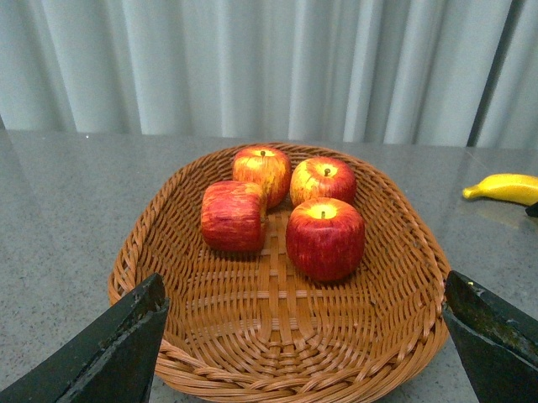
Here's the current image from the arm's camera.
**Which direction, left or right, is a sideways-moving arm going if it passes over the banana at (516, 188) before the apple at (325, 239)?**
left

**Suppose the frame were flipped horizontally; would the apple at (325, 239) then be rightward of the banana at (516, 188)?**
yes

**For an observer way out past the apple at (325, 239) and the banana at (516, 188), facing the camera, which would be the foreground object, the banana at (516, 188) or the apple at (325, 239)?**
the banana

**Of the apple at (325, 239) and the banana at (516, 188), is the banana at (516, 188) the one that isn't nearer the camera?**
yes

